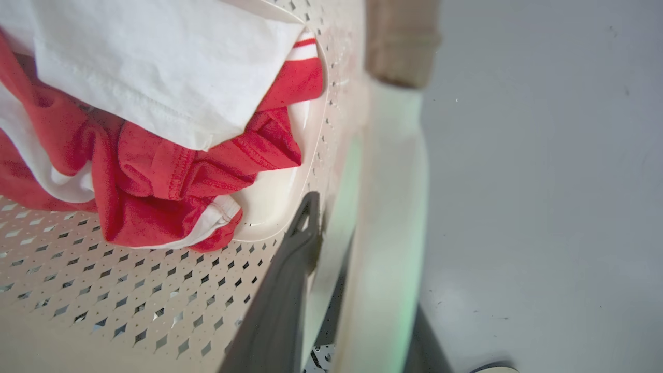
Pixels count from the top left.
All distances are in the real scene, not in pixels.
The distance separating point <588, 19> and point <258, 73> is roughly 0.460 m.
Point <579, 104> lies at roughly 0.370 m from the camera.
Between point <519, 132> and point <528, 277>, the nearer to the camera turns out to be point <519, 132>.
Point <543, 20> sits 0.333 m from the camera.
